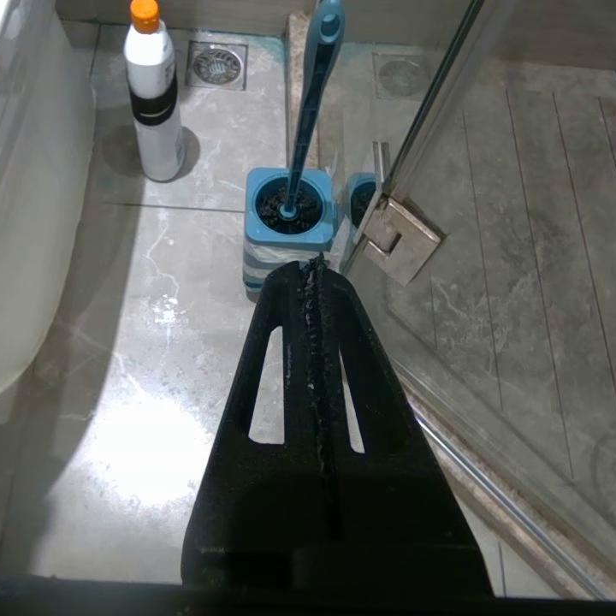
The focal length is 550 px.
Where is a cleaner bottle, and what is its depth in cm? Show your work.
Pixel: (148, 45)
Opposite edges: (129, 93), (176, 86)
Size in the image = √((176 - 129)² + (93 - 86)²) = 48 px
Actual size ≈ 5.9 cm
Depth = focal length × actual size / size in the image = 550 × 5.9 / 48 = 67.6 cm
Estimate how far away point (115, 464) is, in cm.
68.2
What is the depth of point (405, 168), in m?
0.414
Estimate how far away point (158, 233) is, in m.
0.803
